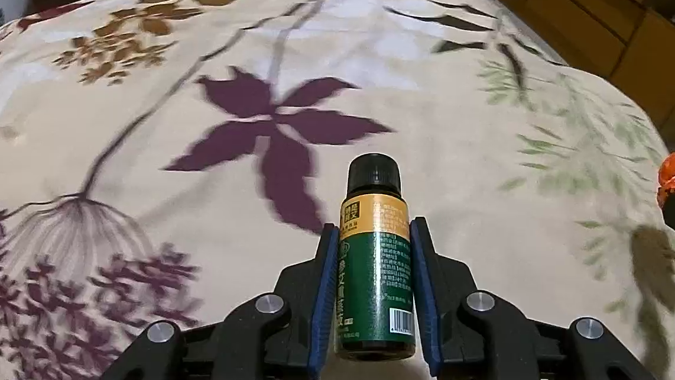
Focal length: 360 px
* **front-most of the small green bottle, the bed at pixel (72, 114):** The small green bottle.
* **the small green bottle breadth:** 2.2 cm.
